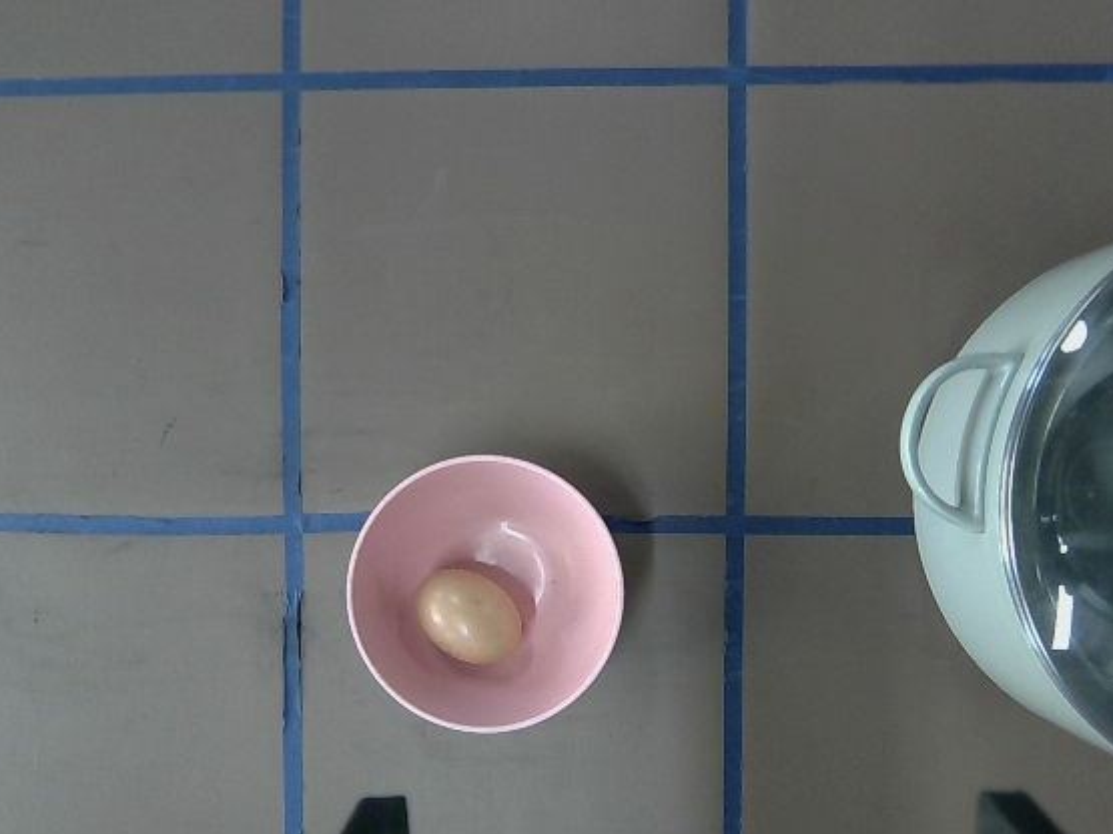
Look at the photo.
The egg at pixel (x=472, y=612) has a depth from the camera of 0.467 meters.
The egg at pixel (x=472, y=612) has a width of 0.058 meters.
